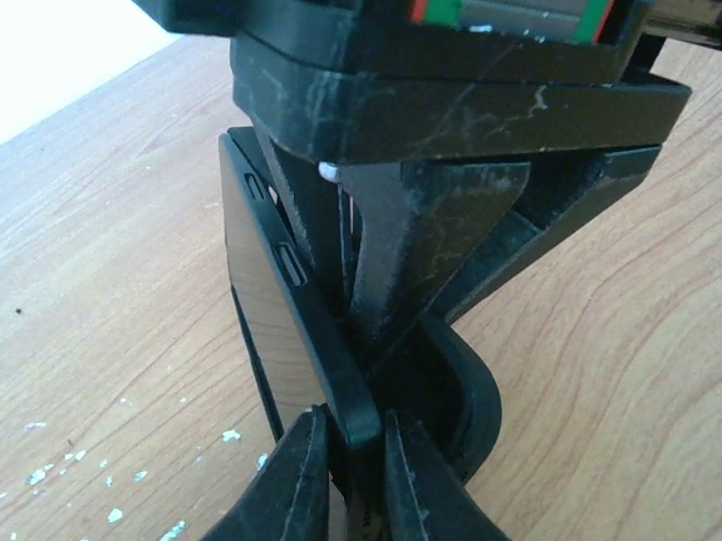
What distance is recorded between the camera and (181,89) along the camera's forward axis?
0.41 m

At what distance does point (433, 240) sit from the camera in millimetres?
69

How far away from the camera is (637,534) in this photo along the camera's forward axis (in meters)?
0.12

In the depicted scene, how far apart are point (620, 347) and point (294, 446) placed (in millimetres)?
124

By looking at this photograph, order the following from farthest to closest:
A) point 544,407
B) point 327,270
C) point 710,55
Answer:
point 710,55
point 544,407
point 327,270

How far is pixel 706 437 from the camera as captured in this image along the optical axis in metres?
0.14

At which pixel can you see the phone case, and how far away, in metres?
(474,399), 0.090 metres

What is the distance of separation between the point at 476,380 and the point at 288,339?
46mm

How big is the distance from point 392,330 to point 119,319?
0.18m

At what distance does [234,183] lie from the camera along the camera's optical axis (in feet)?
0.48

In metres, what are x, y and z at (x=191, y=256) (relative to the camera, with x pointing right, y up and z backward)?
(-0.087, 0.007, -0.249)

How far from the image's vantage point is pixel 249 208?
13.1 centimetres

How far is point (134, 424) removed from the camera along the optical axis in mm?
187

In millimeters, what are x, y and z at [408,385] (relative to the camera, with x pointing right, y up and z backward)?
(10, -24, -105)

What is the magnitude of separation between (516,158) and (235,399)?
150 millimetres

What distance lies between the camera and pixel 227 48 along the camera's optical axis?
1.475 feet

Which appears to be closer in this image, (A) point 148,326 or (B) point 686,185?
(B) point 686,185

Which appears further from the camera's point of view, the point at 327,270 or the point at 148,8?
the point at 327,270
